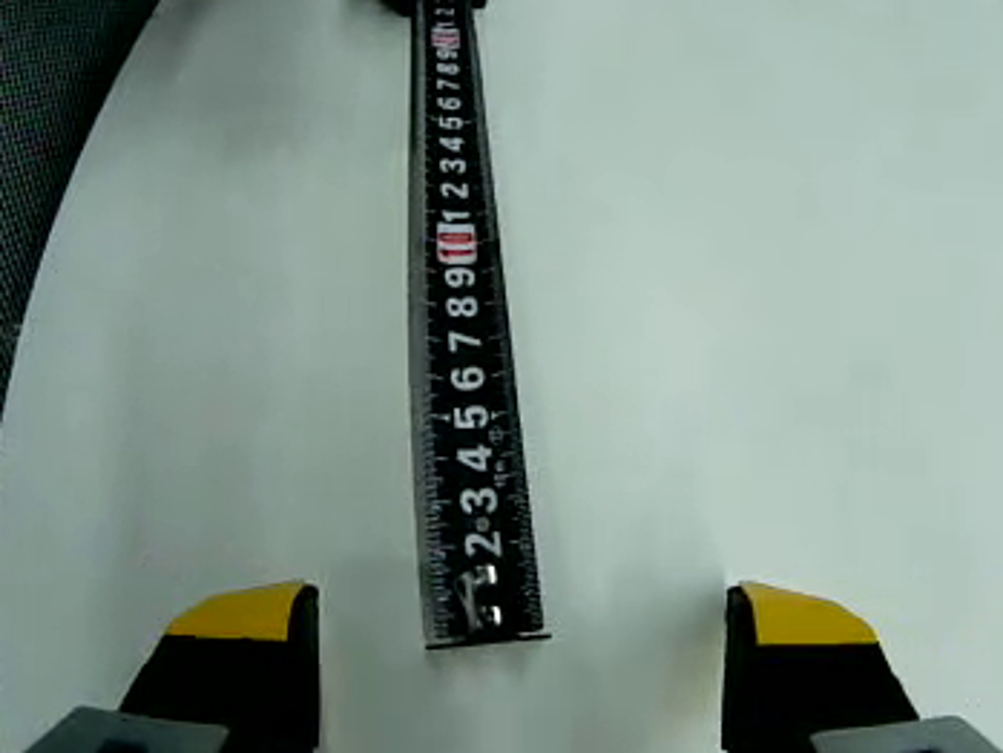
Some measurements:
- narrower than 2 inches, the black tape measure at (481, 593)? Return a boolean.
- true
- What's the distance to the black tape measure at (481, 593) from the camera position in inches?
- approximately 4.7 inches
